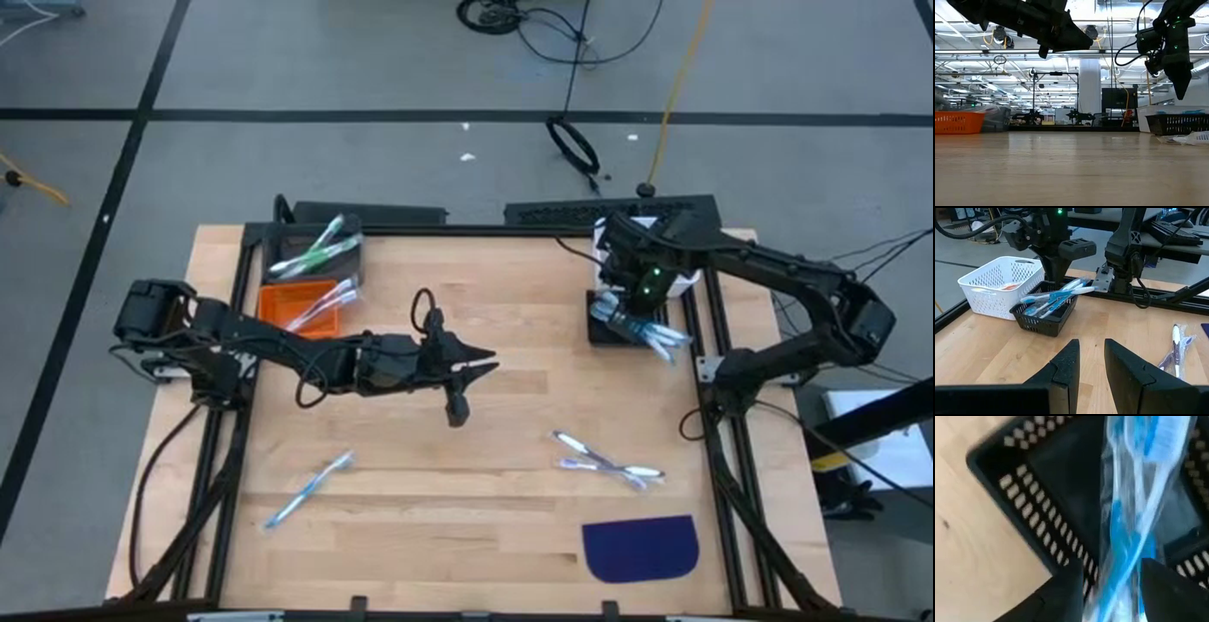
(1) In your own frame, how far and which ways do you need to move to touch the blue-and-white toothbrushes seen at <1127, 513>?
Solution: 14 millimeters to the right, 4 millimeters up and 55 millimeters forward
